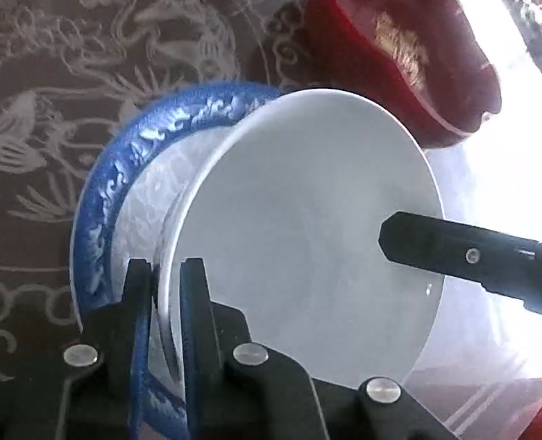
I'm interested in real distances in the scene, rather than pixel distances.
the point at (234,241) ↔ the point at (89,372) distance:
8.4 centimetres
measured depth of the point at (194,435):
7.2 centimetres
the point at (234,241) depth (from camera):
15.2 centimetres
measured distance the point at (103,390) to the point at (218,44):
21.6 centimetres
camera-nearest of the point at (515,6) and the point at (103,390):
the point at (103,390)
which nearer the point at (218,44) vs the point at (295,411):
the point at (295,411)
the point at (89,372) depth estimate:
7.4 centimetres
